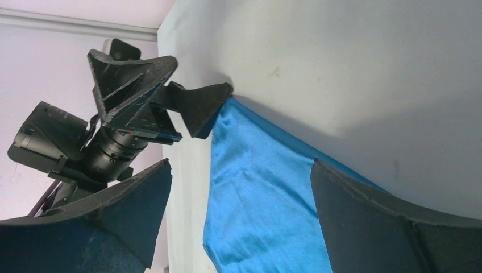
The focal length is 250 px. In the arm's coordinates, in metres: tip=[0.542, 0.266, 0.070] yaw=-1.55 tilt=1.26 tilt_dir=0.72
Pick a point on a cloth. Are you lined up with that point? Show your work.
Cloth: pixel (263, 236)
Spot straight below the gripper: (306, 158)
Gap right in the image ≈ -0.059 m
Gap up in the image ≈ -0.084 m
Image right, in the arm's axes = (cos(yaw), sin(yaw)) = (cos(-1.55), sin(-1.55)) = (0.021, -1.000)
Image up, in the arm's axes = (-sin(yaw), cos(yaw)) = (1.000, 0.021)
Move = gap right × image right + gap up × image up = -0.059 × (0.021, -1.000) + (-0.084) × (1.000, 0.021) = (-0.085, 0.057) m
Goal = tip + move = (0.542, 0.266) + (-0.085, 0.057) = (0.457, 0.323) m
Distance to move = √((-0.085)² + 0.057²) = 0.102 m
Lined up (within 0.02 m)? 0.102 ≥ 0.02, so no
